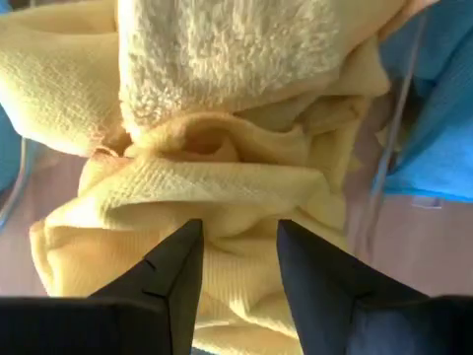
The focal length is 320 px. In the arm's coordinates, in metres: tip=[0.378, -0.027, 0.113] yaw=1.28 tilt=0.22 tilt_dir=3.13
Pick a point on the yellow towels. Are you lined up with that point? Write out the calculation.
Yellow towels: pixel (223, 187)
Going straight down, the gripper lands at: (243, 220)
Offset right in the image: about -0.007 m
Offset up in the image: about 0.014 m
Image right, in the arm's axes = (cos(yaw), sin(yaw)) = (cos(1.28), sin(1.28)) = (0.287, 0.958)
Image up, in the arm's axes = (-sin(yaw), cos(yaw)) = (-0.958, 0.287)
Move = offset right * image right + offset up * image up = -0.007 * (0.287, 0.958) + 0.014 * (-0.958, 0.287) = (-0.015, -0.003) m
Target = tip + move = (0.378, -0.027) + (-0.015, -0.003) = (0.363, -0.030) m
Distance to move = sqrt((-0.015)^2 + (-0.003)^2) = 0.015 m
Lined up (within 0.02 m)? 0.015 < 0.02, so yes
